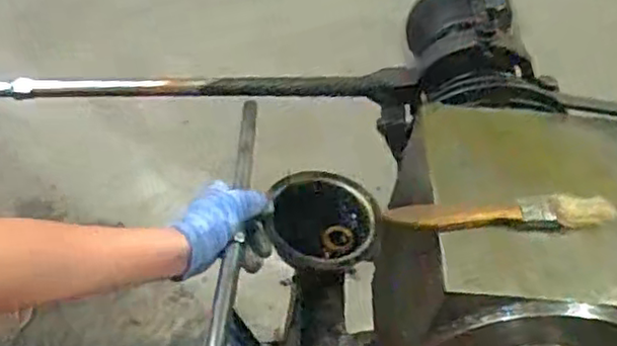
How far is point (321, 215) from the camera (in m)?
0.739
